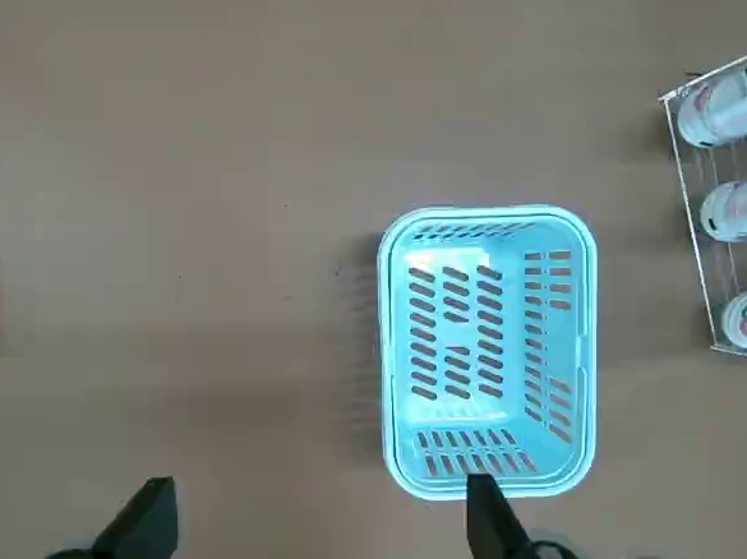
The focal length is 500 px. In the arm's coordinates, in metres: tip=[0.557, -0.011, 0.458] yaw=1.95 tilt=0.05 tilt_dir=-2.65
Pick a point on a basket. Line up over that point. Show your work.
Basket: pixel (390, 354)
Where the gripper would land: (349, 327)
Gap right in the picture ≈ 0.040 m
Gap up in the picture ≈ -0.011 m
Picture right, in the arm's axes = (cos(yaw), sin(yaw)) = (cos(1.95), sin(1.95)) = (-0.370, 0.929)
Picture up, in the arm's axes = (-sin(yaw), cos(yaw)) = (-0.929, -0.370)
Move = gap right · picture right + gap up · picture up = 0.040 · (-0.370, 0.929) + (-0.011) · (-0.929, -0.370) = (-0.005, 0.041) m
Target = tip + move = (0.557, -0.011) + (-0.005, 0.041) = (0.552, 0.030) m
Length of the move = √((-0.005)² + 0.041²) = 0.041 m
Lined up before the move (within 0.02 m)? 0.041 ≥ 0.02, so no
